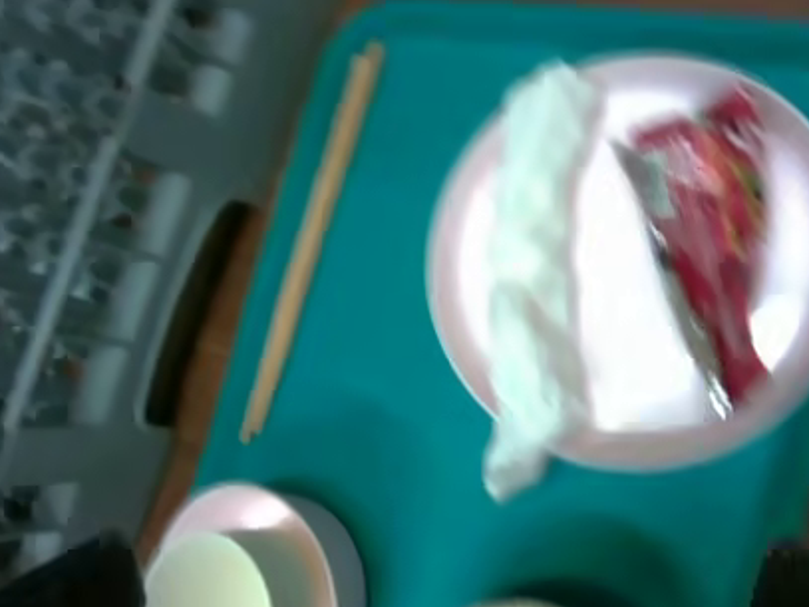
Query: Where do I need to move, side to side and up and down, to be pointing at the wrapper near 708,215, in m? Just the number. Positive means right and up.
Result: [0.112, 0.002]
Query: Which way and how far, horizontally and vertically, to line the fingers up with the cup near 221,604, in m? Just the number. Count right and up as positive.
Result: [-0.096, -0.149]
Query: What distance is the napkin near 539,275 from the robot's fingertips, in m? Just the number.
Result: 0.237
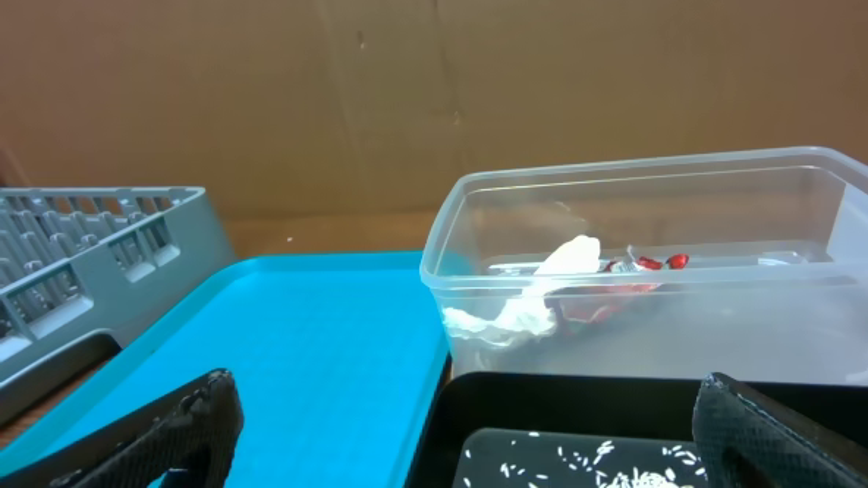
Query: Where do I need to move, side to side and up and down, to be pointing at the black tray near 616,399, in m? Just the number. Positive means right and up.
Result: [0.089, -0.142]
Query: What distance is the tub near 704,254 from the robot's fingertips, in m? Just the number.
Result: 0.415
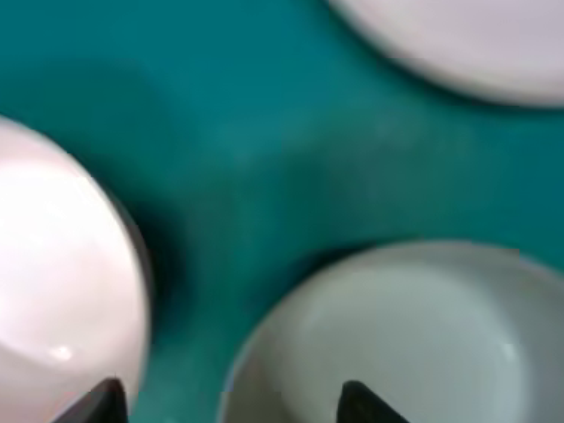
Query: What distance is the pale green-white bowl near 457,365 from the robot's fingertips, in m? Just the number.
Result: 0.113
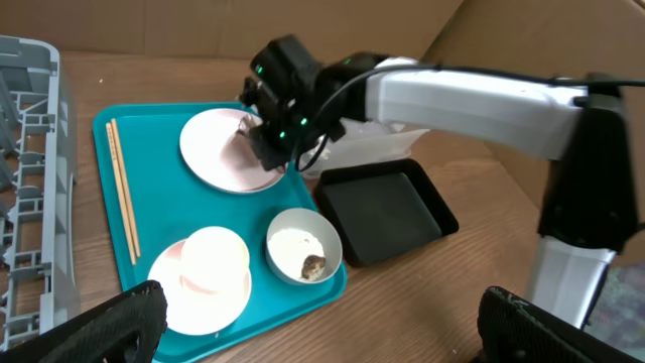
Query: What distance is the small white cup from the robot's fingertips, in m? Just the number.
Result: 0.316
